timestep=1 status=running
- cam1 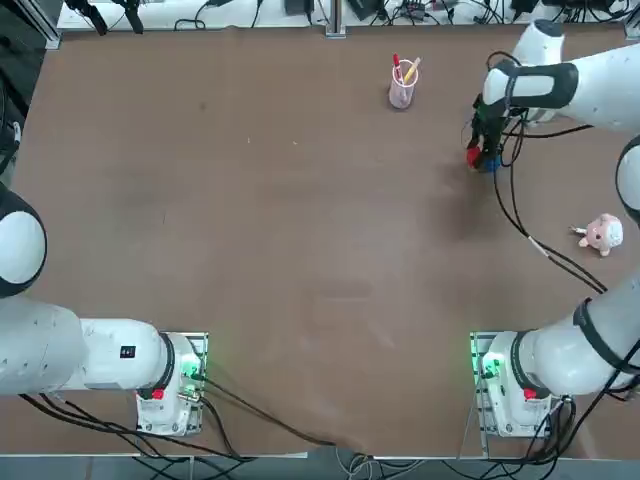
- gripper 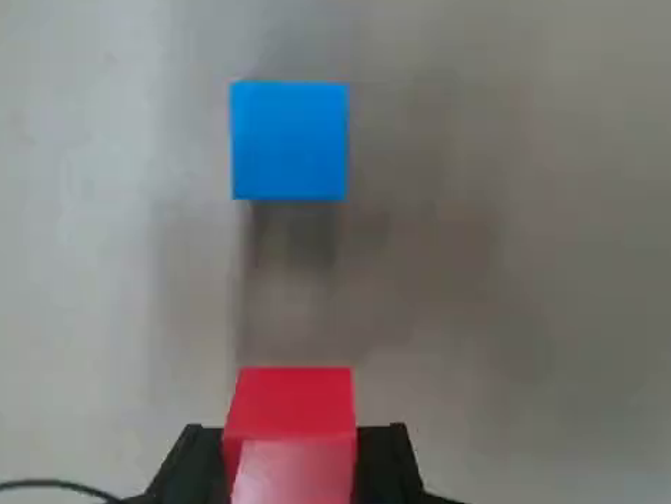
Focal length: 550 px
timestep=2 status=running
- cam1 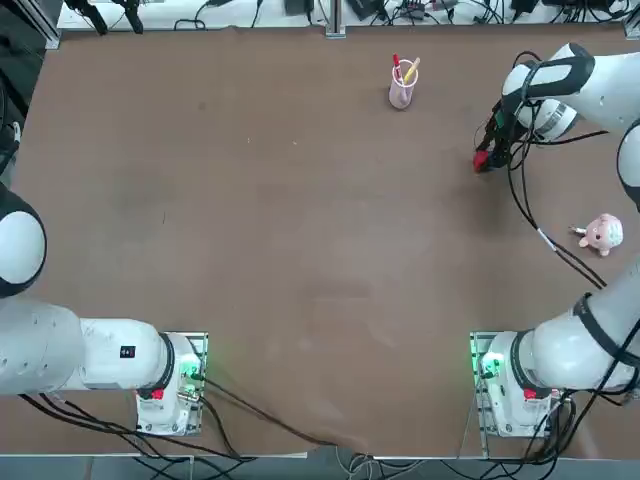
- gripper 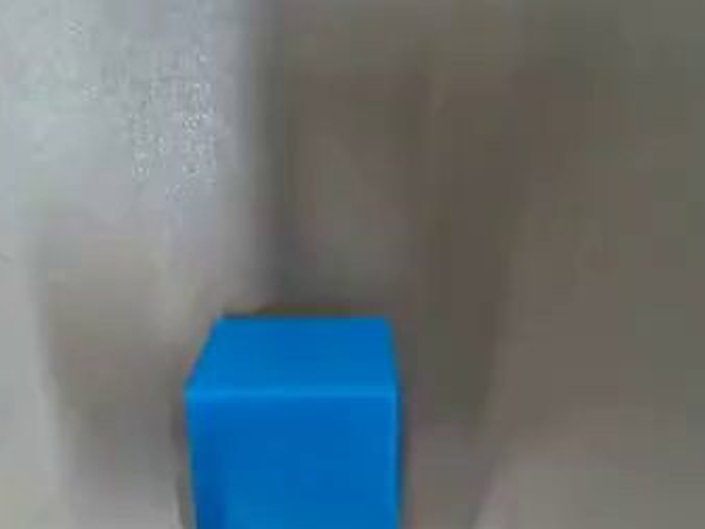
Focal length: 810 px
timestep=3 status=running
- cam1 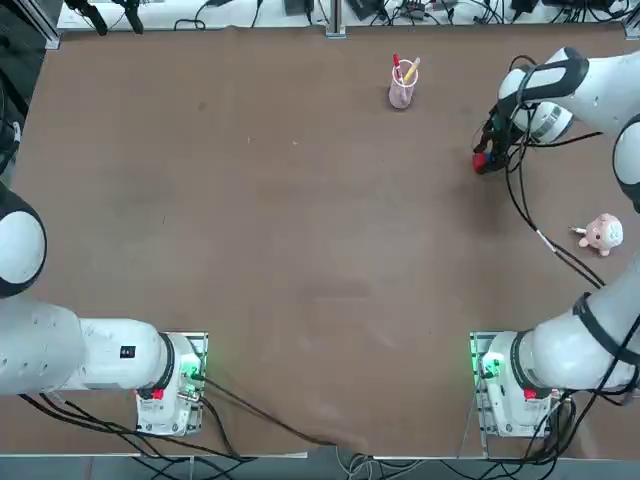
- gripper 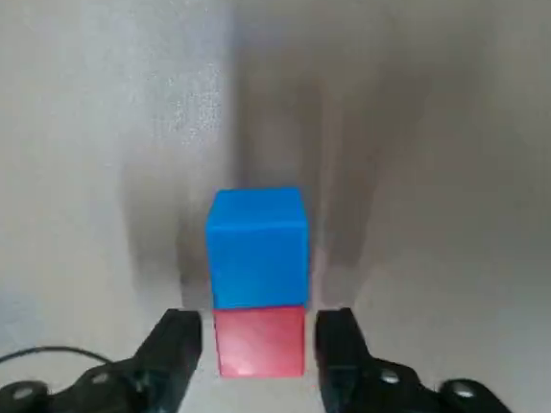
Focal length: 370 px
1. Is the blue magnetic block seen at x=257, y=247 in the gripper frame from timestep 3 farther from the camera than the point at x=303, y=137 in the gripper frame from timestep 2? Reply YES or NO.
NO.
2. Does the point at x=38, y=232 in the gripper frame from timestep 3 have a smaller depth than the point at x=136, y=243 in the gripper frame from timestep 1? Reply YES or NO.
YES.
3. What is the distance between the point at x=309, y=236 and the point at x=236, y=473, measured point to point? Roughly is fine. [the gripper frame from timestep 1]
Approx. 10 cm.
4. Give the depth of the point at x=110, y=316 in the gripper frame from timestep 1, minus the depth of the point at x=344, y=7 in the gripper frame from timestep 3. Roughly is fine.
8 cm.
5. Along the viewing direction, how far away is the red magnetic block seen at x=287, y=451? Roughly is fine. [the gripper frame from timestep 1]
Approx. 13 cm.
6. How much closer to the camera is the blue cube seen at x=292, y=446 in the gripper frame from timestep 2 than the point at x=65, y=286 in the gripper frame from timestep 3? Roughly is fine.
4 cm.
